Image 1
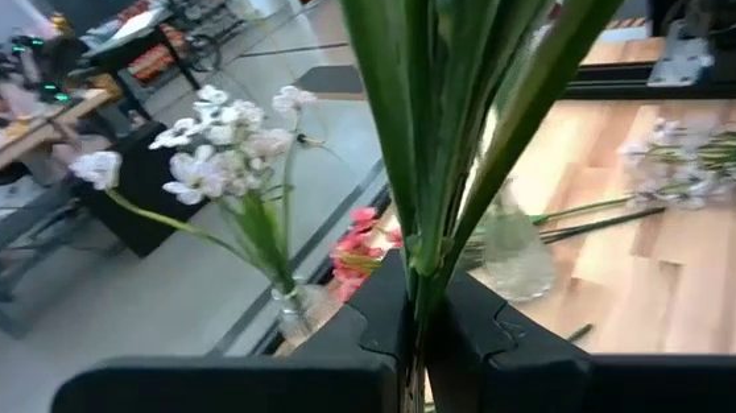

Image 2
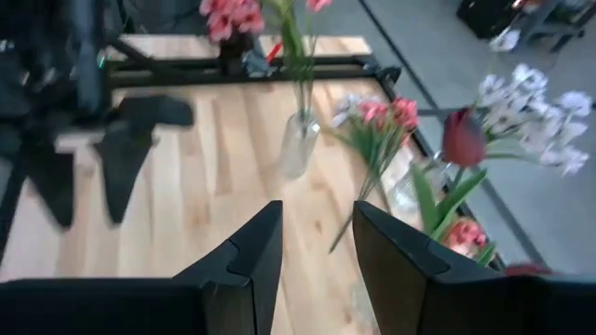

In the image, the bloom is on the right.
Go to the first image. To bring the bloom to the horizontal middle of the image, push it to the right.
